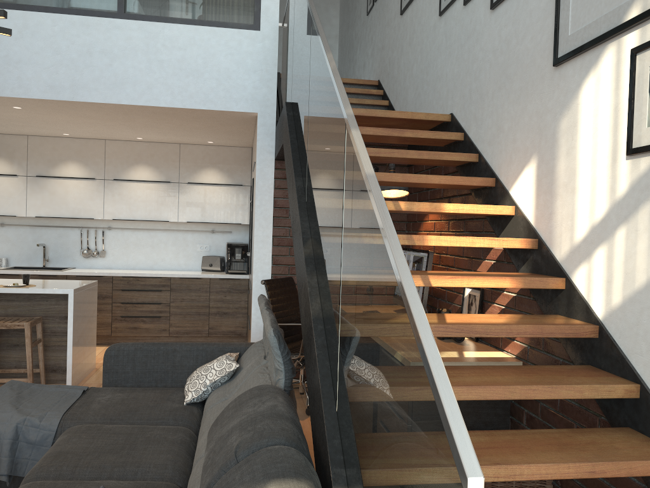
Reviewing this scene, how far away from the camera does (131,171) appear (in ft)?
22.0

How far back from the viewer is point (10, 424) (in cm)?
276

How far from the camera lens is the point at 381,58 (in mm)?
6162

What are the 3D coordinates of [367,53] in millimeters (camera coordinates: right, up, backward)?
(518, 2341, -6908)

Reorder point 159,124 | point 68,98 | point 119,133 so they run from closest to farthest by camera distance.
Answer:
point 68,98 → point 159,124 → point 119,133

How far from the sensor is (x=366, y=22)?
700 cm

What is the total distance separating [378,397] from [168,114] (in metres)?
4.32

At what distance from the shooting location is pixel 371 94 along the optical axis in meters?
6.01

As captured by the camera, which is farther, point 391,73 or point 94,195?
point 94,195

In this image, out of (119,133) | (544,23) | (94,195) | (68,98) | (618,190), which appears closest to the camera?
(618,190)

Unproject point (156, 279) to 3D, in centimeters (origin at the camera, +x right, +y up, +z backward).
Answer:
(-195, -41, -653)

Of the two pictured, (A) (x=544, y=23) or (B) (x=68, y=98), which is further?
(B) (x=68, y=98)

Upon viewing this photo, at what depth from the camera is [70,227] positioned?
688 cm

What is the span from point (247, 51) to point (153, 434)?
11.0 ft

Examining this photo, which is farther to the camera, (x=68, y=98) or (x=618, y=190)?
(x=68, y=98)

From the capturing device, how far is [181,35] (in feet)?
15.6

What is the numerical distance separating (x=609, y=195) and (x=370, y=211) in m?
1.36

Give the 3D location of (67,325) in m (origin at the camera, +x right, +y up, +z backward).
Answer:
(-2.23, -0.71, -4.88)

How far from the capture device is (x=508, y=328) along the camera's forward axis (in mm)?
2257

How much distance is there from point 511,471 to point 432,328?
622 millimetres

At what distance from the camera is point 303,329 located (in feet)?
7.83

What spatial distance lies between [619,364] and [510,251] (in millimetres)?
1008

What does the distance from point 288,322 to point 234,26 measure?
2563mm
